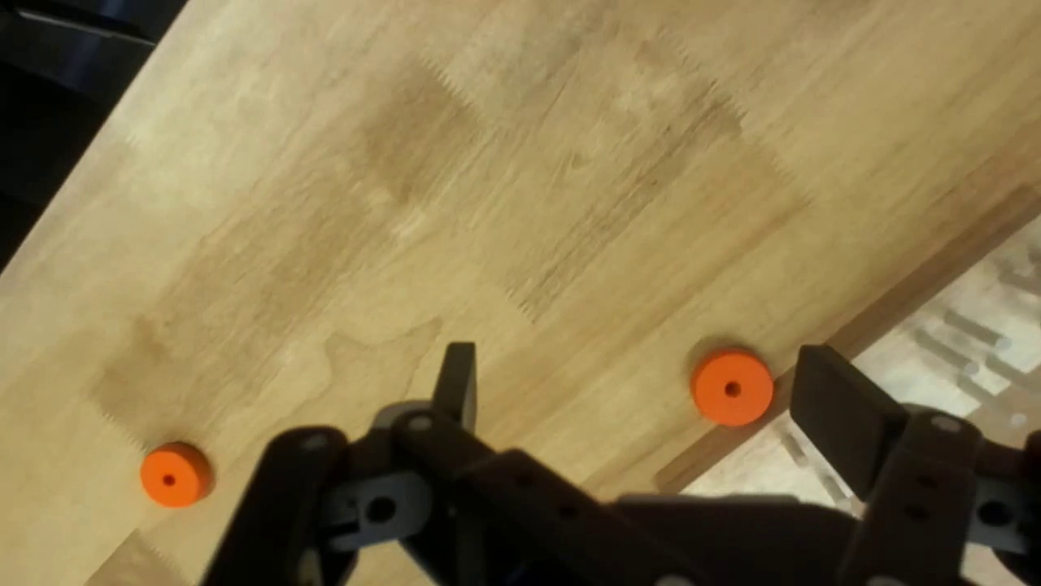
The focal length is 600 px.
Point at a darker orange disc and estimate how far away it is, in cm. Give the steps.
Pixel: (732, 381)
Edges: (704, 359), (761, 416)
Size in pixels = √((761 − 704)² + (416 − 359)²) = 81 px
Physical size ≈ 3.7 cm
Distance from the camera = focal length × physical size ÷ size in pixels = 600 × 3.7 ÷ 81 = 27.4 cm
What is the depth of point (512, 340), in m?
0.298
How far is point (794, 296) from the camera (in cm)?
27.6
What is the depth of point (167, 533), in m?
0.356
